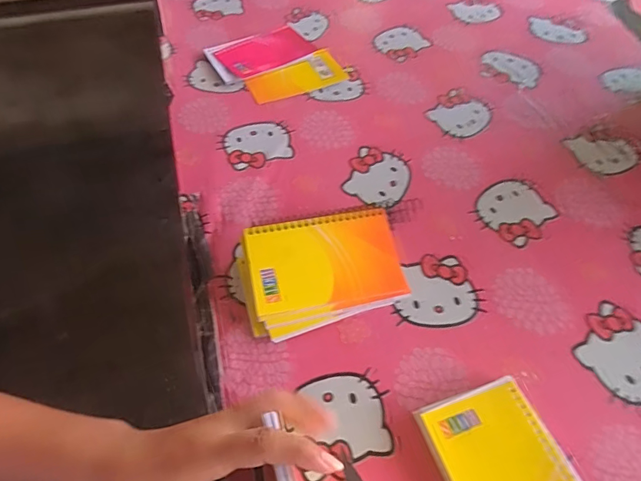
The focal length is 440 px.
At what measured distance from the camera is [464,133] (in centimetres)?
54.6

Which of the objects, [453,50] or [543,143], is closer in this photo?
[543,143]

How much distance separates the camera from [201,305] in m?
0.391

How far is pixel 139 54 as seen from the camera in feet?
4.642

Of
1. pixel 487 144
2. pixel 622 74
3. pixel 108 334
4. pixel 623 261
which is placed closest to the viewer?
pixel 623 261

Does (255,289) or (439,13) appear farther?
(439,13)

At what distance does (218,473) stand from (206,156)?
0.346 meters

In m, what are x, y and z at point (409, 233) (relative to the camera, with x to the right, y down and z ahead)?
(0.089, -0.007, 0.450)

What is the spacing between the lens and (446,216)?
472mm

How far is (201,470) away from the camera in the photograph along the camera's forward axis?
25.0 centimetres

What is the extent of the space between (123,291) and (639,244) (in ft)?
4.342

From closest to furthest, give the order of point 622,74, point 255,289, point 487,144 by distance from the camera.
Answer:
1. point 255,289
2. point 487,144
3. point 622,74

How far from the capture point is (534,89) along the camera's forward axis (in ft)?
1.973

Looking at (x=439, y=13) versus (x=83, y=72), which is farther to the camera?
(x=83, y=72)

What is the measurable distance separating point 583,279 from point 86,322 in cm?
130.5

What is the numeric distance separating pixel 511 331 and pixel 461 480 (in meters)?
0.140

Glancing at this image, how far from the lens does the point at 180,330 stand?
1.323m

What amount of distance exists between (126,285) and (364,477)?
1.249 m

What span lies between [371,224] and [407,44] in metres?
0.373

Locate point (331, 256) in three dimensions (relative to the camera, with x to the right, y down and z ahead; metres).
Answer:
(0.008, 0.014, 0.389)

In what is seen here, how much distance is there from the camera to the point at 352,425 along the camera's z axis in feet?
1.128

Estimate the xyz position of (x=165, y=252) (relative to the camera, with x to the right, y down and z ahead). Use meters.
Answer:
(-0.524, 0.041, 1.451)

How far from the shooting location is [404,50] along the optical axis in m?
0.643
